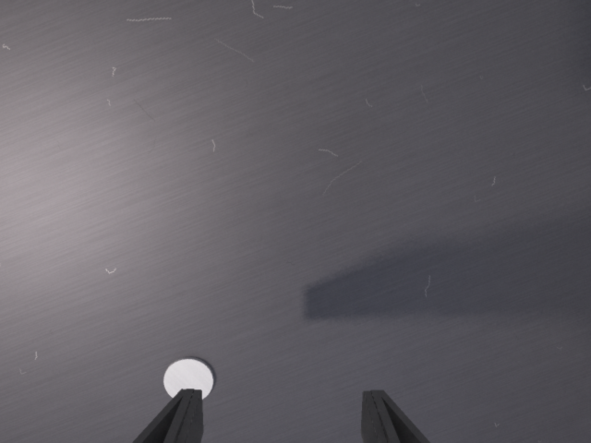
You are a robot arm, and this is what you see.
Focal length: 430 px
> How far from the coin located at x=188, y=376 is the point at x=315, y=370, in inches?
2.1 in
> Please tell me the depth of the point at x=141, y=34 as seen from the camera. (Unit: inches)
5.9 in
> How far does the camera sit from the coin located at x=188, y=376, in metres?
0.178 m
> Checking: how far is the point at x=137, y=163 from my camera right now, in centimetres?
16.0 cm
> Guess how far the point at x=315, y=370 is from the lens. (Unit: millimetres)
185 mm
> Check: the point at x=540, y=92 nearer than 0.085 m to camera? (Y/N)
N
